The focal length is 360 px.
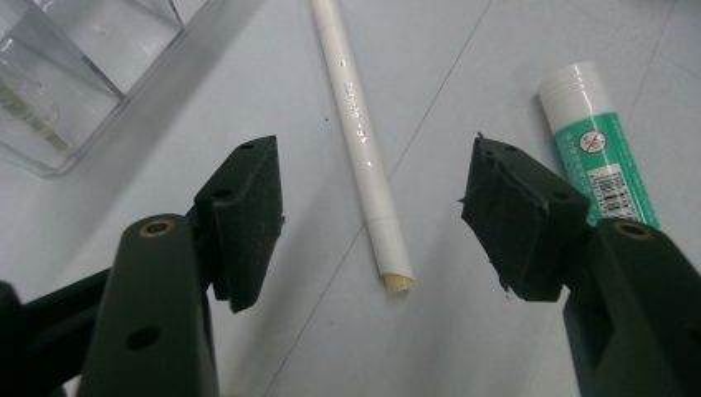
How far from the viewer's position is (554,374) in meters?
0.146

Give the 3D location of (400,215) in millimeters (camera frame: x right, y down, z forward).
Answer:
(22, 8, 154)

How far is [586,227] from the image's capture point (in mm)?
78

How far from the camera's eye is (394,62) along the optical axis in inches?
6.74

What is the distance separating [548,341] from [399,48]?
0.147m

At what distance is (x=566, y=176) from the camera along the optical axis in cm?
16.8

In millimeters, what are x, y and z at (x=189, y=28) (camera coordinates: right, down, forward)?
(-72, -76, 161)

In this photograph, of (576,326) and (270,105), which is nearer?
(576,326)

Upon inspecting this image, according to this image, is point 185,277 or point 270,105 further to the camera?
point 270,105

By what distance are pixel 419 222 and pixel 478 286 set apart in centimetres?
3.7

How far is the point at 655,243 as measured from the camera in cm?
7.0

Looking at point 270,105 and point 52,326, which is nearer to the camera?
point 52,326

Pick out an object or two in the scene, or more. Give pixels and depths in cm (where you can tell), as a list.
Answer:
- green-and-white glue stick (597, 141): 14.8 cm
- white pen (364, 149): 15.4 cm
- clear plastic organiser box (75, 66)

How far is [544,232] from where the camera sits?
78 millimetres

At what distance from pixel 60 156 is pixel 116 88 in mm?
33

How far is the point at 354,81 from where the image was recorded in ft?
0.531

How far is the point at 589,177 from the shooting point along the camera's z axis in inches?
5.90

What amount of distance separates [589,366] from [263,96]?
14.5 centimetres
